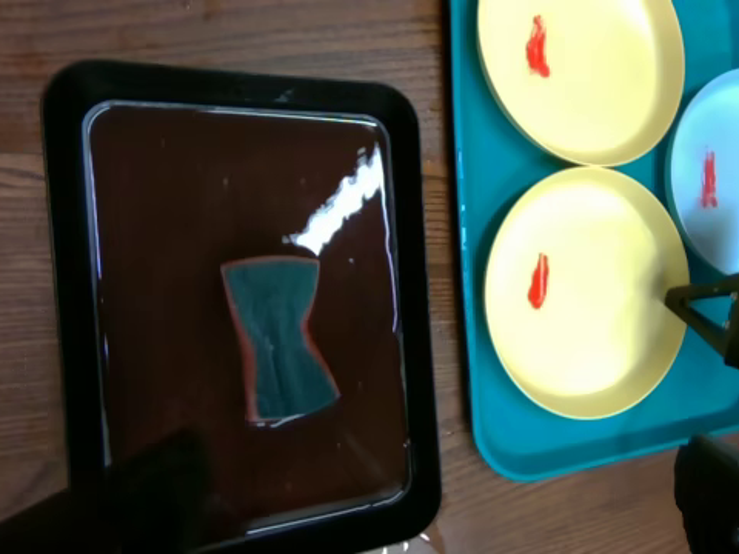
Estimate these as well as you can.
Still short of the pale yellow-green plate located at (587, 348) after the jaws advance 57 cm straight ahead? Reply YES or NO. NO.
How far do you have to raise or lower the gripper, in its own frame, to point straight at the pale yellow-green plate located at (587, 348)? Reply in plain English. In the gripper frame, the vertical correction needed to align with the pale yellow-green plate located at (587, 348) is 5.9 in down.
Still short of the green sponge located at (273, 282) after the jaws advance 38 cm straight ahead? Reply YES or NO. NO.
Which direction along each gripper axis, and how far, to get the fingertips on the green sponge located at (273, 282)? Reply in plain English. In the tool frame, the offset from the fingertips to the green sponge located at (273, 282) is 3.8 in to the left, 2.2 in down and 7.2 in forward.
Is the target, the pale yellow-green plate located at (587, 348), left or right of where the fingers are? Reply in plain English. In the photo, the pale yellow-green plate located at (587, 348) is found to the right of the gripper.
